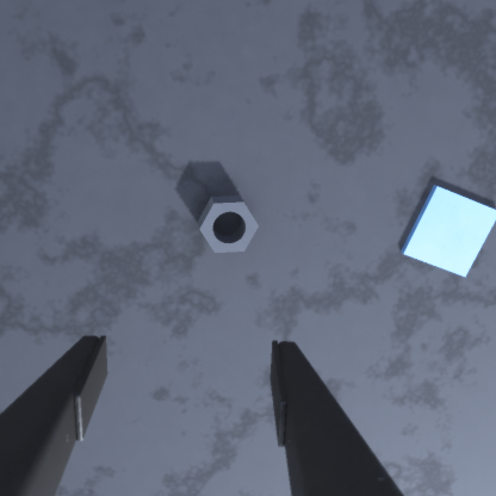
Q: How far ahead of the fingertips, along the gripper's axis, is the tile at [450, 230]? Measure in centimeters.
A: Roughly 21.2 cm.
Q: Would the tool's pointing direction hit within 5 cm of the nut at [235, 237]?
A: Yep.
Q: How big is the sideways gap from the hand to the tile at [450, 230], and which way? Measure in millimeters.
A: Right 160 mm.
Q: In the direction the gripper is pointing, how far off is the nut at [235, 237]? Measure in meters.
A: Roughly 0.188 m.
